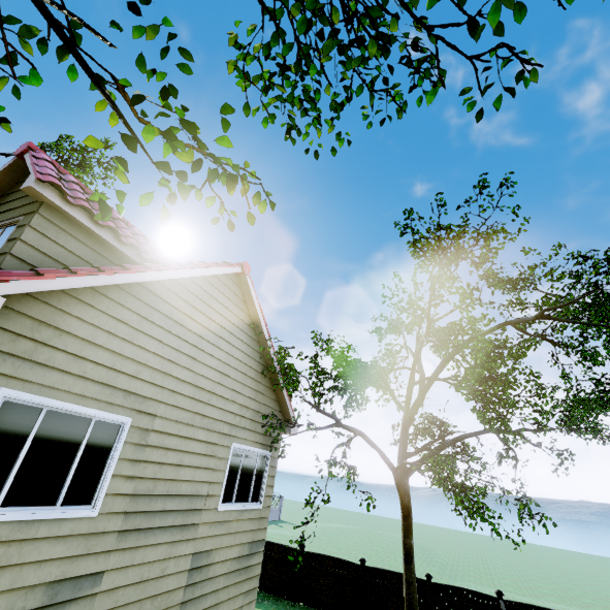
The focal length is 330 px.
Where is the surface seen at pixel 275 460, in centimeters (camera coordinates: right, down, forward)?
(-87, 457, 982)

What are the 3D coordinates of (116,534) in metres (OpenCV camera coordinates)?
(-2.96, 3.59, 5.31)

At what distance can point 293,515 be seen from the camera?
47983mm

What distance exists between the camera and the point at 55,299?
184 inches

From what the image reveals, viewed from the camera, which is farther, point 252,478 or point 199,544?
point 252,478

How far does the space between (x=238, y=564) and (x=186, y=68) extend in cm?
975

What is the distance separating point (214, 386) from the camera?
7.59 metres

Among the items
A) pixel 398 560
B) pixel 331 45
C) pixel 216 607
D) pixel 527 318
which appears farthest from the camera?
pixel 398 560

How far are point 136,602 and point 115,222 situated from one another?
668 centimetres

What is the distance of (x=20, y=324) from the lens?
14.1ft

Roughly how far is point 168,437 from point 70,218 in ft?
13.7

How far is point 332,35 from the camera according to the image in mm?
3111

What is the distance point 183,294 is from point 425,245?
21.3 ft

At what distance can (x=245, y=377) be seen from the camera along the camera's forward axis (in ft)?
28.6

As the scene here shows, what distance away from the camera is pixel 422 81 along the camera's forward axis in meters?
5.02

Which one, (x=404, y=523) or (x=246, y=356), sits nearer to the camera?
(x=246, y=356)

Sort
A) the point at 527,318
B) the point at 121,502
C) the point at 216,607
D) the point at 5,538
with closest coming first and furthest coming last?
1. the point at 5,538
2. the point at 121,502
3. the point at 216,607
4. the point at 527,318

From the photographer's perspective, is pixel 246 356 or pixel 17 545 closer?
pixel 17 545

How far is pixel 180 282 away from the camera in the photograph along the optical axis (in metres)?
6.83

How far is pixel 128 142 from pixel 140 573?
6644 millimetres

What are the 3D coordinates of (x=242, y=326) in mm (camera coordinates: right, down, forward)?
(-1640, 565, 8709)

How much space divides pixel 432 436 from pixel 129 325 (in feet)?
46.8

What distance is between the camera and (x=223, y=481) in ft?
25.2
